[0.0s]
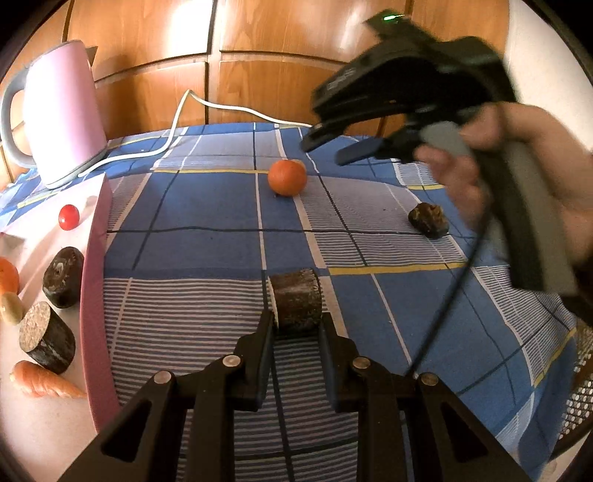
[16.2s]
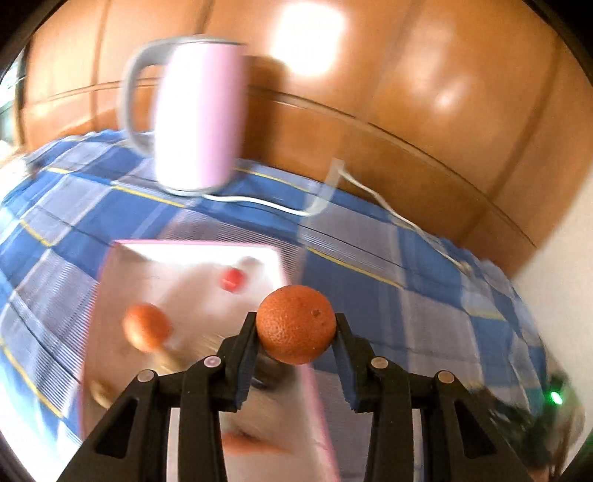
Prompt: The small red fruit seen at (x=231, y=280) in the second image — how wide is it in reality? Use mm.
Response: 27 millimetres

